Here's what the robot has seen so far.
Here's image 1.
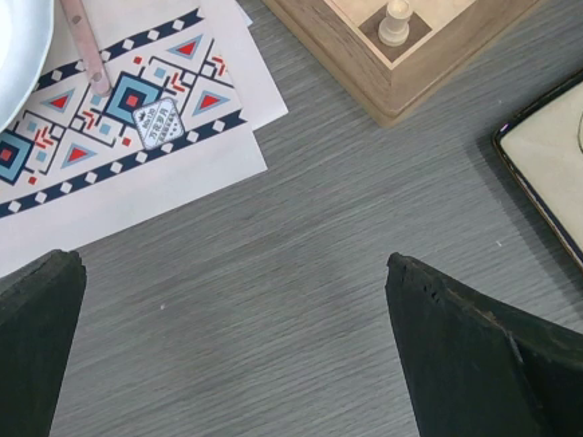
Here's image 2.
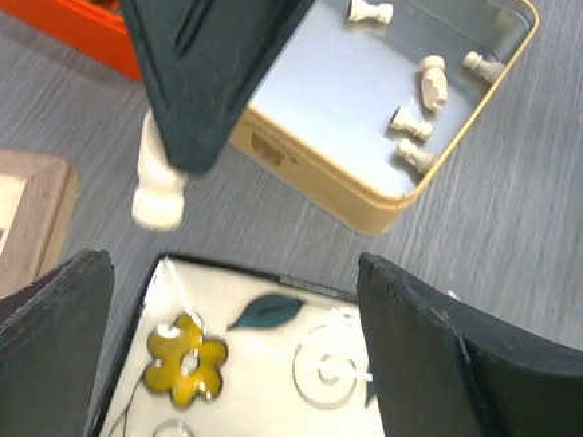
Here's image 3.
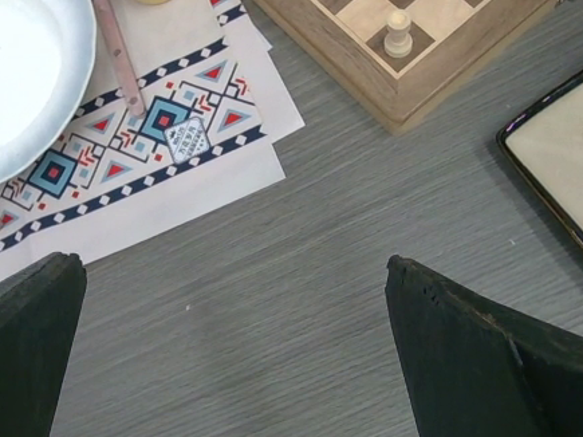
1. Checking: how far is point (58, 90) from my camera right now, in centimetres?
36.6 centimetres
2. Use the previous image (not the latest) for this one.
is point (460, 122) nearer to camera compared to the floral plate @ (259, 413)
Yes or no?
no
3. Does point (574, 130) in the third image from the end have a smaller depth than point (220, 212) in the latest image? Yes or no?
yes
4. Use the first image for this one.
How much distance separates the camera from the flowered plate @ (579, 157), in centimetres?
30.5 centimetres
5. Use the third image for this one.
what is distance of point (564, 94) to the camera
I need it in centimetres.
31.1 centimetres
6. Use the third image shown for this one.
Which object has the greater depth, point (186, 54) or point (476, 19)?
point (186, 54)
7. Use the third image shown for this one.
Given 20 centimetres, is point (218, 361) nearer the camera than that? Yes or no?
no
